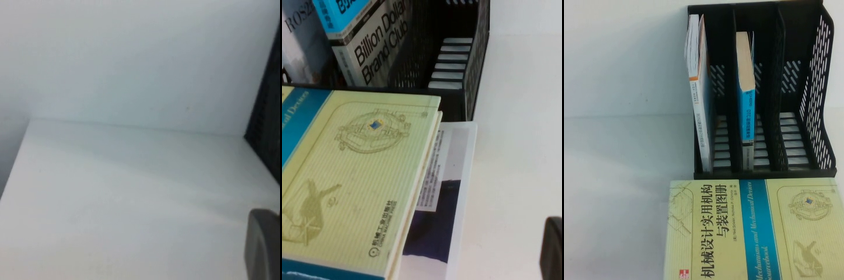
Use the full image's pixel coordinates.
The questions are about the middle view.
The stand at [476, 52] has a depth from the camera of 45.8 cm.
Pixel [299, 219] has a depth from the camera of 26.5 cm.
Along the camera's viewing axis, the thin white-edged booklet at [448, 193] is 34.6 cm out.
